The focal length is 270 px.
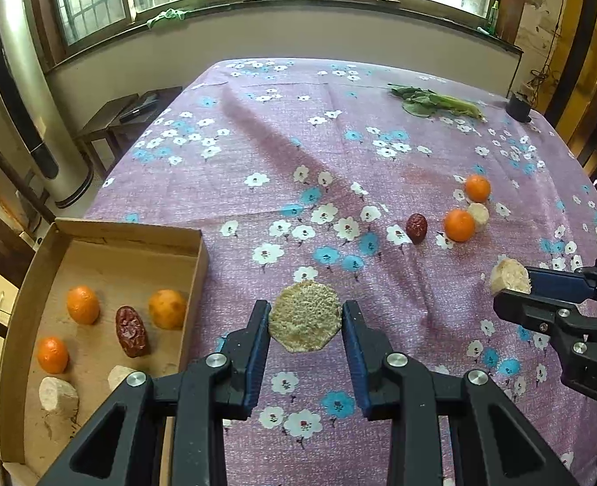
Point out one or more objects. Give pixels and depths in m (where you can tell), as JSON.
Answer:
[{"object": "purple floral cloth", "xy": [308, 151], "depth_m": 0.289}, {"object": "date", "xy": [131, 331], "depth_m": 0.180}, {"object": "tall white appliance", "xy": [12, 85]}, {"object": "beige sugarcane chunk", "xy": [304, 322], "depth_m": 0.109}, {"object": "cardboard box", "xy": [195, 249]}]

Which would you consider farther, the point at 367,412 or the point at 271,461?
the point at 271,461

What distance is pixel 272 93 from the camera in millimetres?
437

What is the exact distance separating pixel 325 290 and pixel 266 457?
0.482ft

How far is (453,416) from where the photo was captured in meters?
0.06

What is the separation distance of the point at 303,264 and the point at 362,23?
3.854 ft

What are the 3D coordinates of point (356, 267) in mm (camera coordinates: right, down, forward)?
(50, 22, 232)

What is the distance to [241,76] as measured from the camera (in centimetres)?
49.2

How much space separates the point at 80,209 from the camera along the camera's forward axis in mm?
1332

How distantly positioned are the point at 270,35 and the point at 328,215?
1.14m

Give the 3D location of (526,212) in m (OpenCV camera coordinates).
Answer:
(0.312, -0.040, 0.274)

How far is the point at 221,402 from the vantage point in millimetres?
67

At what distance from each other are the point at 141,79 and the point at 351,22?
3.676 ft

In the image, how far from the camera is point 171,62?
41.40 inches

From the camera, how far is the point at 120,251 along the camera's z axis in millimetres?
246

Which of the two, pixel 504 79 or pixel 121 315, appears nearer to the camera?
pixel 121 315

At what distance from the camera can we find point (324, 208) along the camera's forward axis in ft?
0.91

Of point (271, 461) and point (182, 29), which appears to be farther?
point (182, 29)
